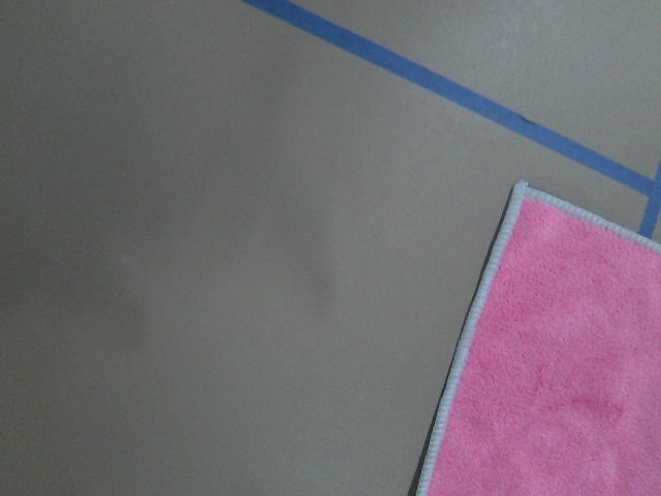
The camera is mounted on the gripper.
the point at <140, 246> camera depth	21.7 cm.
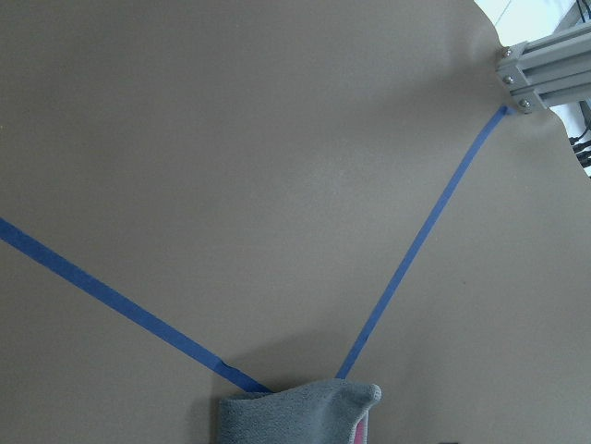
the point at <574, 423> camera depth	51.7 cm.
